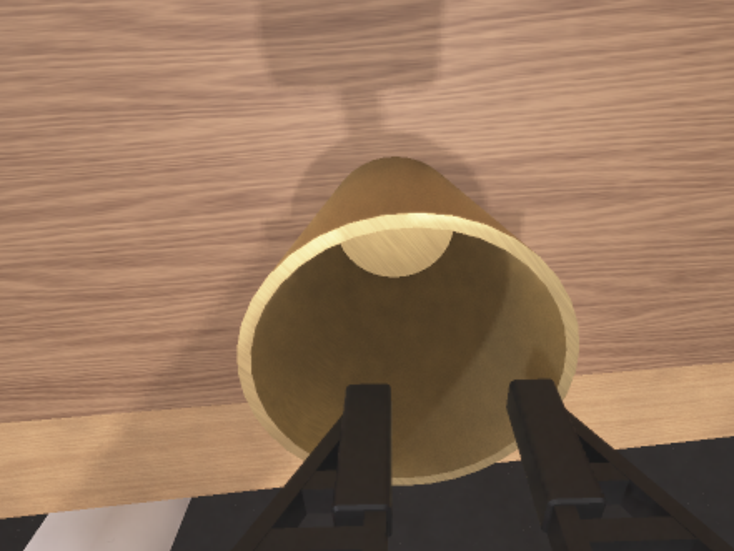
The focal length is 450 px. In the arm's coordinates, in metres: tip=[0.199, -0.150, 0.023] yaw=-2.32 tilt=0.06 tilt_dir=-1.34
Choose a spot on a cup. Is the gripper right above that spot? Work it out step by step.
Cup: at (405, 323)
Spot straight below the gripper: (412, 217)
Gap right in the picture ~ -0.005 m
Gap up in the picture ~ -0.031 m
Picture right, in the arm's axes = (cos(yaw), sin(yaw)) = (cos(-2.32), sin(-2.32)) = (-0.681, -0.732)
Picture up, in the arm's axes = (-sin(yaw), cos(yaw)) = (0.732, -0.681)
Move = gap right * picture right + gap up * picture up = -0.005 * (-0.681, -0.732) + (-0.031) * (0.732, -0.681) = (-0.019, 0.025) m
Target = tip + move = (0.199, -0.150) + (-0.019, 0.025) = (0.180, -0.125) m
Distance to move = sqrt((-0.019)**2 + 0.025**2) = 0.031 m
Lined up (within 0.02 m)? 0.031 >= 0.02, so no
